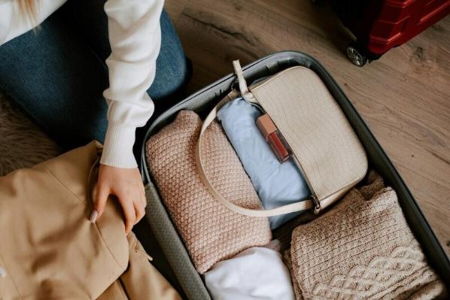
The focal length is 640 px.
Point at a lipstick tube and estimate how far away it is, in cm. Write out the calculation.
Pixel: (274, 138)
Opposite edges: (260, 116), (287, 159)
Size in pixels = sqrt((287 - 260)**2 + (159 - 116)**2) = 51 px
True size ~ 8.3 cm
Distance = focal length * true size / size in pixels = 640 * 8.3 / 51 = 104.2 cm
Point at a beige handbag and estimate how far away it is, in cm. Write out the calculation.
Pixel: (302, 134)
Opposite edges: (236, 61), (346, 190)
Size in pixels = sqrt((346 - 236)**2 + (190 - 61)**2) = 170 px
True size ~ 27.9 cm
Distance = focal length * true size / size in pixels = 640 * 27.9 / 170 = 105.0 cm
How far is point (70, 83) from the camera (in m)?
1.05
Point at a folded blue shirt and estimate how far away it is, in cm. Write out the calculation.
Pixel: (263, 161)
Opposite edges: (228, 102), (294, 215)
Size in pixels = sqrt((294 - 228)**2 + (215 - 102)**2) = 131 px
True size ~ 21.7 cm
Distance = focal length * true size / size in pixels = 640 * 21.7 / 131 = 106.0 cm
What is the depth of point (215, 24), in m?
1.30
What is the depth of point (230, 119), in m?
1.07
